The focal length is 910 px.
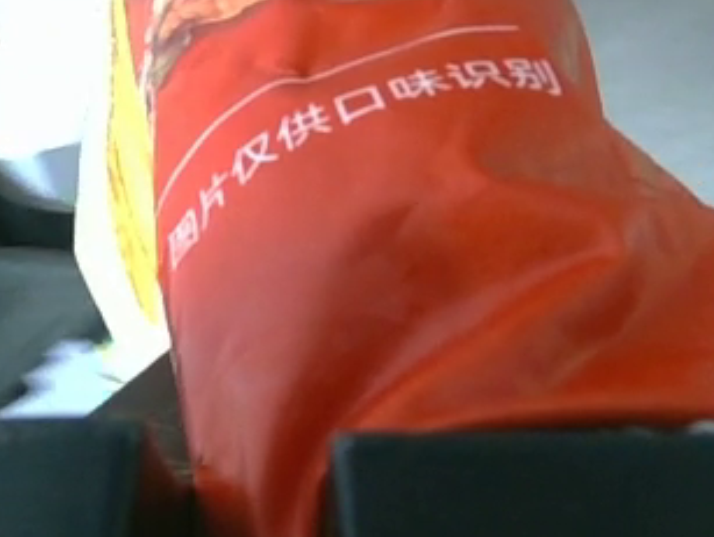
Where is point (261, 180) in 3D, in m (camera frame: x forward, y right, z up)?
(0.082, -0.009, 0.008)

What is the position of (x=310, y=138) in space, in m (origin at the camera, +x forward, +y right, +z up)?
(0.082, -0.004, 0.012)

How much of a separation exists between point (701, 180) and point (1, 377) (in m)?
0.262

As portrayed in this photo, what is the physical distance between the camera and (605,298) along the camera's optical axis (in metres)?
0.067

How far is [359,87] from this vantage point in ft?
0.279

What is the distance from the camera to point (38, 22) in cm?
61.4

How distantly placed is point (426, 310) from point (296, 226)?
0.047 ft

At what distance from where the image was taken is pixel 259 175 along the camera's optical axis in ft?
0.270

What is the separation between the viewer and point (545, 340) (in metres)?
0.065

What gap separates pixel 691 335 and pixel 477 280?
1.5cm

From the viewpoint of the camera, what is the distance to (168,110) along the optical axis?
100 millimetres

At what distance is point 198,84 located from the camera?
3.82 inches

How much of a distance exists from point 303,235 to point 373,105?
1.5cm

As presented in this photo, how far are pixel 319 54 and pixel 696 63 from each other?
280 millimetres

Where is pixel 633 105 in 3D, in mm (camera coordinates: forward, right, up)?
(359, 108, 64)

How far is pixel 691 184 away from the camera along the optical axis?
1.162 ft

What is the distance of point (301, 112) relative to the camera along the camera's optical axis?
0.278ft
